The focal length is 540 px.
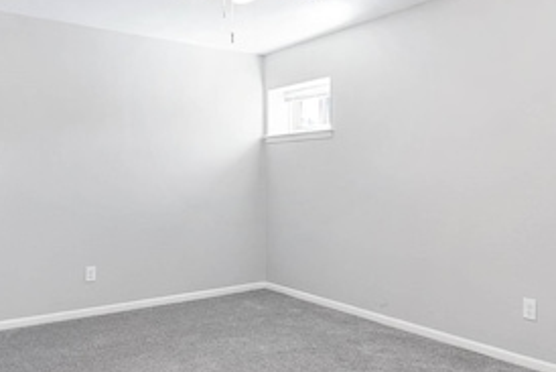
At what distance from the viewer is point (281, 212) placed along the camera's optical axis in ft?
16.1

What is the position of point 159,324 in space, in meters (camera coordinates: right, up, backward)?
(-0.86, -1.00, -3.92)

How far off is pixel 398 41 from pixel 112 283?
2872 mm

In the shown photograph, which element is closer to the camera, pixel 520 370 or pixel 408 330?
pixel 520 370

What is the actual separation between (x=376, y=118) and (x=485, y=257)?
4.23 ft

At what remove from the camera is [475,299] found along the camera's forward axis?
10.9ft

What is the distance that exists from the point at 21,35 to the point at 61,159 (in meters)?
0.93

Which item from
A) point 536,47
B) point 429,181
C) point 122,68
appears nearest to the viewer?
point 536,47

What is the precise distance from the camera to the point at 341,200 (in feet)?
14.1

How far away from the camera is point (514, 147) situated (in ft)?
10.2

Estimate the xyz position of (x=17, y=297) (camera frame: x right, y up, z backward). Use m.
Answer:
(-1.88, -0.80, -3.88)

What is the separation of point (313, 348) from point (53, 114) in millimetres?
2542

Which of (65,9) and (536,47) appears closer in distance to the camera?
(536,47)

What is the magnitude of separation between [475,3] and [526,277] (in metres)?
1.67

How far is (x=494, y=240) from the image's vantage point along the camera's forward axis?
3.23 m

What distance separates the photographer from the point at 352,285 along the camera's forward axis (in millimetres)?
4212

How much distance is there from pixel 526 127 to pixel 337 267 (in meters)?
1.87

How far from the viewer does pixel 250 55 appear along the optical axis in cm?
501

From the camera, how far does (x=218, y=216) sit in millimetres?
4836

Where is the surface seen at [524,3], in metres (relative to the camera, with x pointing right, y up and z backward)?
(1.41, 1.04, -3.03)

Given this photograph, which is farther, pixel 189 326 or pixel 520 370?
pixel 189 326

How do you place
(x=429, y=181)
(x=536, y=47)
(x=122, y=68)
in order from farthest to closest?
(x=122, y=68) > (x=429, y=181) > (x=536, y=47)

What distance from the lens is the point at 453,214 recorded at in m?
3.46
